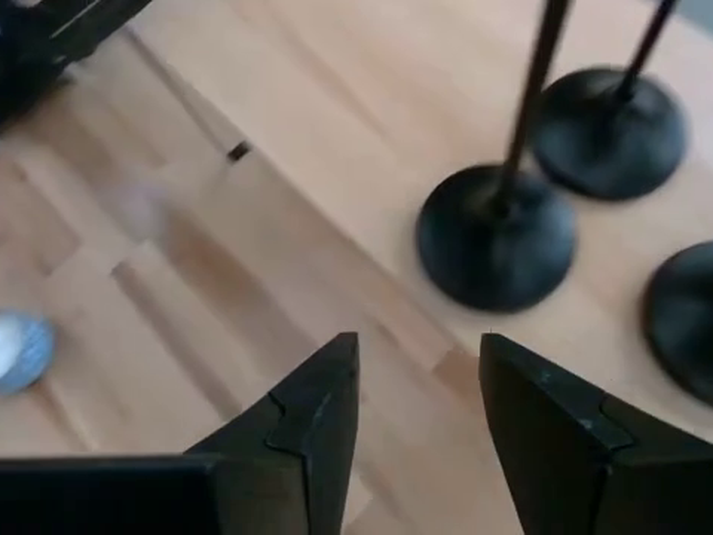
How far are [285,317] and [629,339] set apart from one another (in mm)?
251

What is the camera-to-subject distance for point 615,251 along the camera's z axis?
200 mm

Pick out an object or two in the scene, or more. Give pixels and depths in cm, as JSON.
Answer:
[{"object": "candle cup", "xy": [0, 349], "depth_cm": 37.2}]

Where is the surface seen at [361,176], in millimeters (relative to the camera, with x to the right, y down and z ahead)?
(3, -45, 235)

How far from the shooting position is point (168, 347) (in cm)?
38.7

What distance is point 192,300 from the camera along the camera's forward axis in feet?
1.298

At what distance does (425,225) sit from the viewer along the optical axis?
21.2 centimetres

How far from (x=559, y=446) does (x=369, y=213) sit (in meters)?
0.170

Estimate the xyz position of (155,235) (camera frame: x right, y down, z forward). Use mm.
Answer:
(-172, -27, 421)

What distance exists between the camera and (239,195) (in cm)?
42.0

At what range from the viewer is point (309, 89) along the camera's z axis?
0.257 m

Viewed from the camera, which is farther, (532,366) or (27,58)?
(27,58)

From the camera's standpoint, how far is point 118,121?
0.469 metres

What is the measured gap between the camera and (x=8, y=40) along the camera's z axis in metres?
0.464

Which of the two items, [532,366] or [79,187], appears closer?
[532,366]

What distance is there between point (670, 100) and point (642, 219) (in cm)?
5.8

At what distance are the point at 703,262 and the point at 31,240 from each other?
1.641 ft
